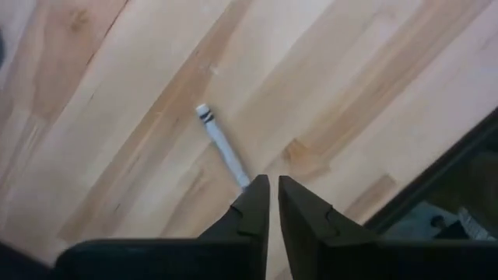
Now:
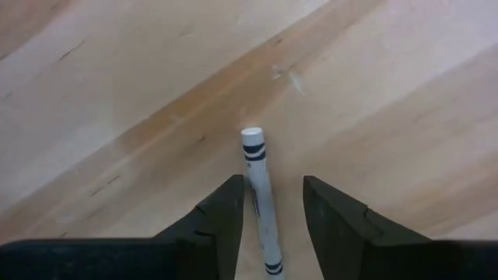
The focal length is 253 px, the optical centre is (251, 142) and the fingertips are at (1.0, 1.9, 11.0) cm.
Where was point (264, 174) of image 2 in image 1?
[216, 128]
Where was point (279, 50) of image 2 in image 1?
[200, 57]
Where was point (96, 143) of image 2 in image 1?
[121, 140]
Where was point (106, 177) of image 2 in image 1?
[133, 159]
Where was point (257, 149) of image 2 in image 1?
[207, 115]
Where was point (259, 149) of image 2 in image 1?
[208, 115]
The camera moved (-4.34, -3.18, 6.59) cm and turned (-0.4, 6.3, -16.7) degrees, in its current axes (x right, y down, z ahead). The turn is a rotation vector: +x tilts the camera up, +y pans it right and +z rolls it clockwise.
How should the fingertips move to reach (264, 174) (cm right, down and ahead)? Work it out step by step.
In image 1: (216, 128)
Lens distortion: small
With the camera's turn undone = (216, 128) rotated by (0.4, -6.3, 16.7) degrees = (193, 112)
Shift in x = 193 − 264 = -71 px
Pixels from centre = 193 − 251 = -58 px
Depth = (focal length × move right − pixels from centre × move ahead) ÷ shift = (253 × (-4.34) − (-58) × 6.59) ÷ (-71) = (-1098.02 − (-382.22)) ÷ (-71) = -715.8 ÷ (-71) = 10.1 cm
Right of the camera = (x − centre x) × depth ÷ focal length = (264 − 251) × 10.1 ÷ 253 = 0.5 cm
Down from the camera = (y − centre y) × depth ÷ focal length = (174 − 142) × 10.1 ÷ 253 = 1.3 cm
Offset = (right, down, depth) − fingertips = (0.5, 1.3, 10.1) − (1.0, 1.9, 11.0) = (-0.5, -0.6, -0.9) cm
If I closed now, would that point be between the fingertips? yes
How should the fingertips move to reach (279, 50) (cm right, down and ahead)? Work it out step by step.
In image 1: (200, 57)
Lens distortion: small
With the camera's turn undone = (200, 57) rotated by (0.4, -6.3, 16.7) degrees = (198, 38)
Shift in x = 198 − 279 = -81 px
Pixels from centre = 198 − 251 = -53 px
Depth = (focal length × move right − pixels from centre × move ahead) ÷ shift = (253 × (-4.34) − (-53) × 6.59) ÷ (-81) = (-1098.02 − (-349.27)) ÷ (-81) = -748.75 ÷ (-81) = 9.2 cm
Right of the camera = (x − centre x) × depth ÷ focal length = (279 − 251) × 9.2 ÷ 253 = 1.0 cm
Down from the camera = (y − centre y) × depth ÷ focal length = (50 − 142) × 9.2 ÷ 253 = -3.3 cm
Offset = (right, down, depth) − fingertips = (1.0, -3.3, 9.2) − (1.0, 1.9, 11.0) = (0.0, -5.2, -1.8) cm
If I closed now, would that point be between the fingertips? no
